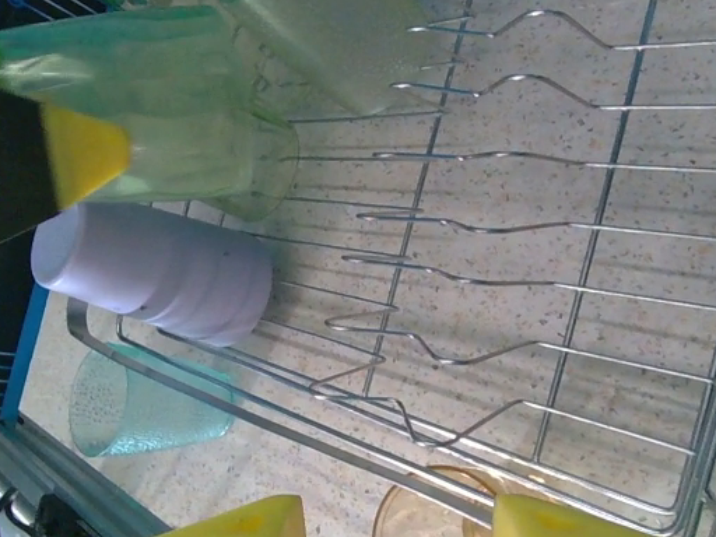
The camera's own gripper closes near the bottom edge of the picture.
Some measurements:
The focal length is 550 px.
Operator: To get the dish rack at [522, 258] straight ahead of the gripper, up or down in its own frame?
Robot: Down
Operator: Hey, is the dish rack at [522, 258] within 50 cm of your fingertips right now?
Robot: Yes
